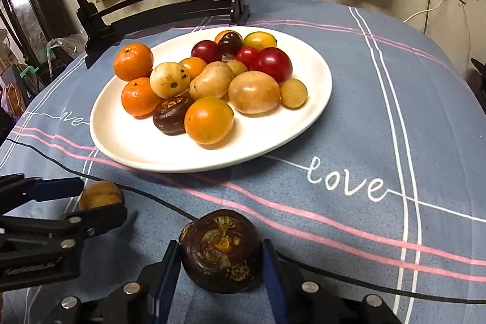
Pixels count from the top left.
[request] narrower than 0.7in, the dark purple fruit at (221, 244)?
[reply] Nope
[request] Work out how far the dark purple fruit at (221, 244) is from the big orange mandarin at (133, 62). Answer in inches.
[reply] The distance is about 8.0in.
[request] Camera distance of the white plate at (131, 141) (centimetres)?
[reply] 20.1cm.
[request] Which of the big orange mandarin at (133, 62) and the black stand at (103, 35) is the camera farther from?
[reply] the black stand
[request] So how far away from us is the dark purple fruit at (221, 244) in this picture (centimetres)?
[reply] Somewhere near 10.8cm.
